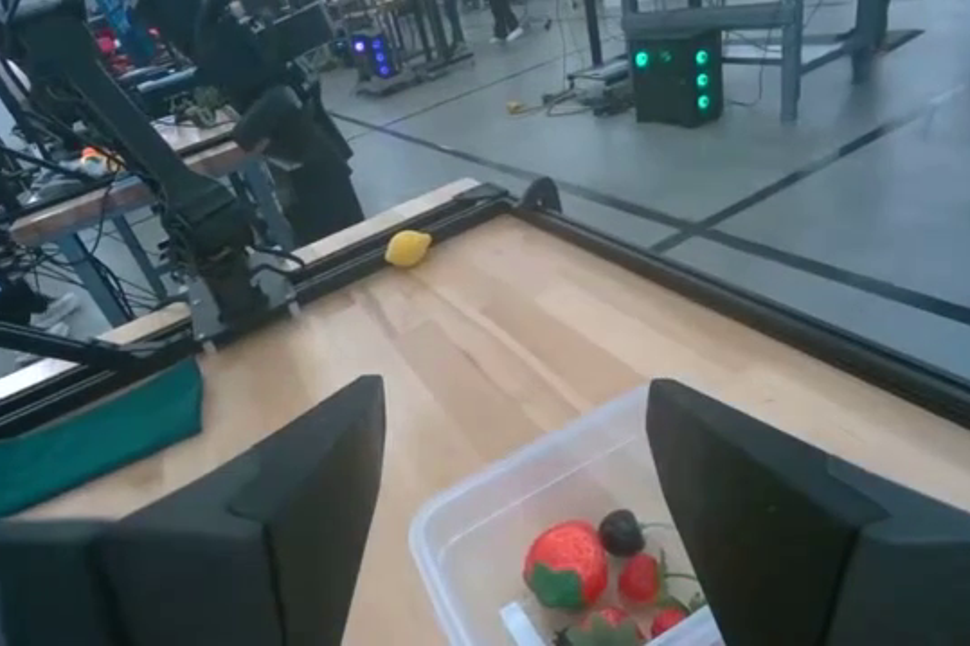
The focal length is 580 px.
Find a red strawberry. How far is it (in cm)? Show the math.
Position in the image: (564, 567)
Edges: (524, 565), (607, 565)
Apparent size = 607 - 524 = 83 px
Actual size ≈ 4.3 cm
Distance from the camera = focal length · actual size / apparent size = 580 · 4.3 / 83 = 30.0 cm
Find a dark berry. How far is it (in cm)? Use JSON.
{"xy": [619, 529], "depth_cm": 33.5}
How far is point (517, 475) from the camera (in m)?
0.309
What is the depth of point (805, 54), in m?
3.264
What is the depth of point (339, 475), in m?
0.083
